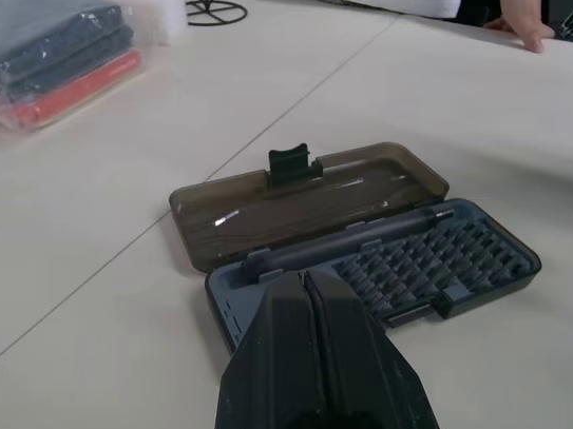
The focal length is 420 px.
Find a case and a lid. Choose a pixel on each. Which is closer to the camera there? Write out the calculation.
Case: pixel (455, 246), depth ~ 26.3 cm
Lid: pixel (234, 216), depth ~ 30.2 cm
Compare the depths: 26.3 < 30.2
Closer: case
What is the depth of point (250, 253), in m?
0.254
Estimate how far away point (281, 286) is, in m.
0.084
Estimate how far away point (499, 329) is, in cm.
23.7
